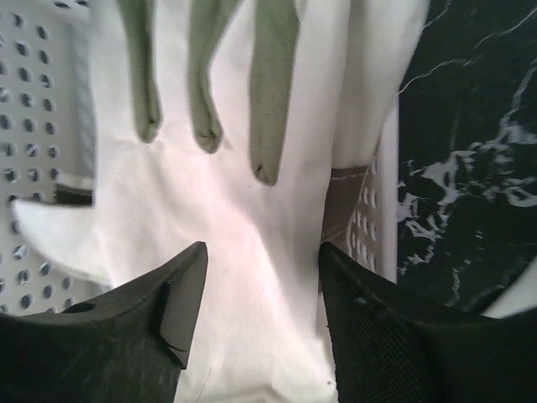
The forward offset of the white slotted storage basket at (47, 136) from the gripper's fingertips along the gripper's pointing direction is 86 millimeters.
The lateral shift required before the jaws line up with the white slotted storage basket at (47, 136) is 140 millimeters to the left.
